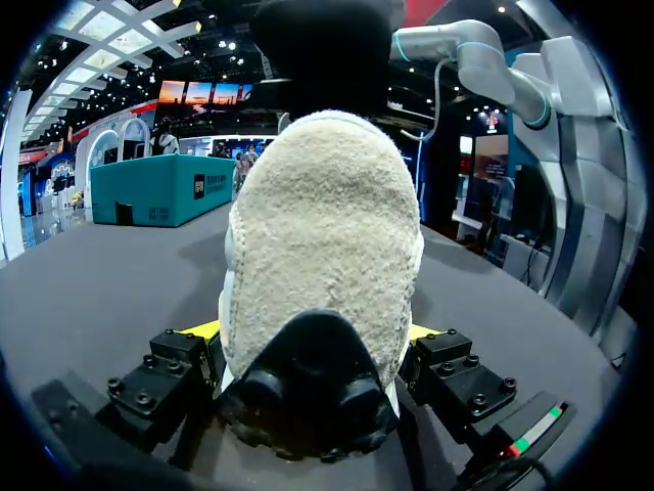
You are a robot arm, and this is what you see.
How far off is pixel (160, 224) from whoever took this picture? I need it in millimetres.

342

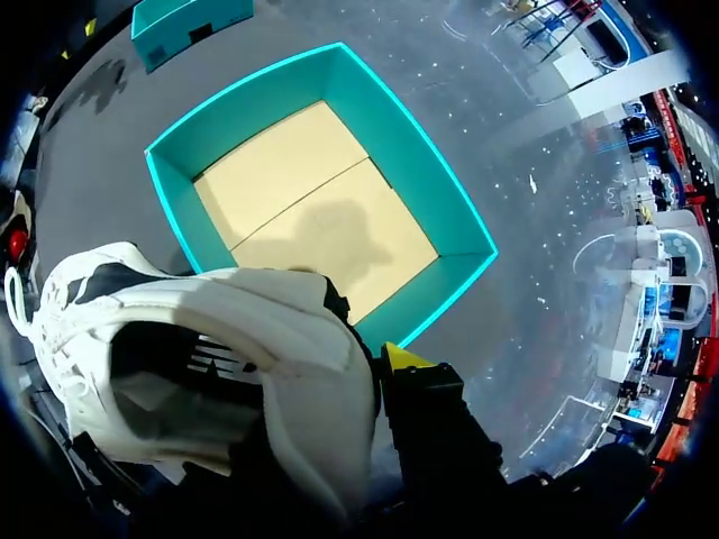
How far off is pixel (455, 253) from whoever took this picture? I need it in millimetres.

355

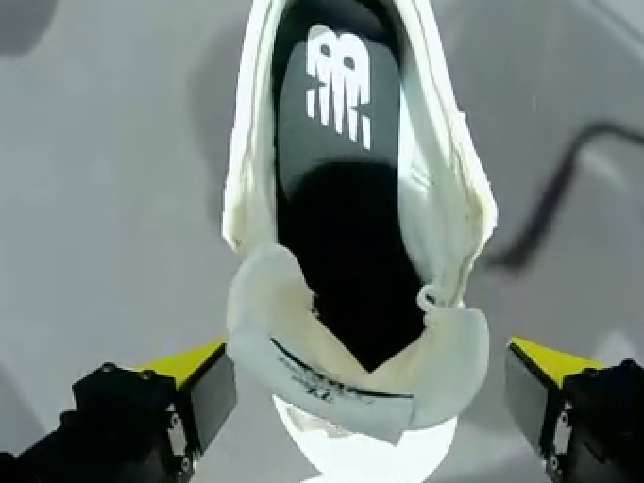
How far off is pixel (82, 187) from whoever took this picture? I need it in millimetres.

235

